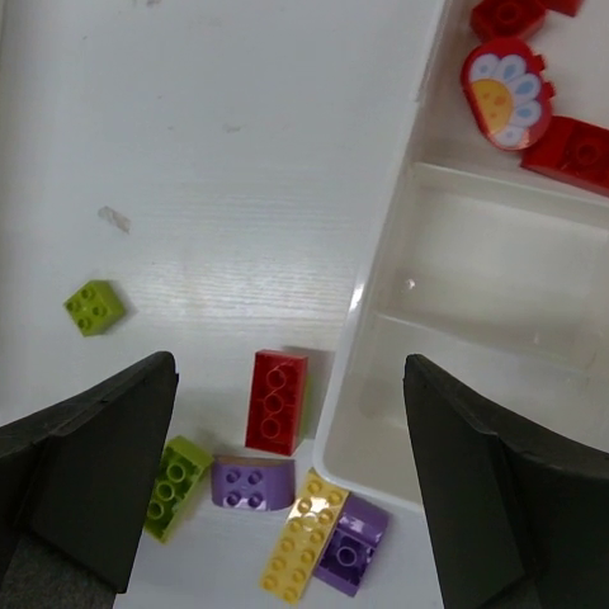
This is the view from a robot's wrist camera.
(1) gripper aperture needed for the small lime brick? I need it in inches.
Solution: ~1.6 inches
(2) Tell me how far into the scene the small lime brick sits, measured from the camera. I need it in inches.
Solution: ~14.5 inches
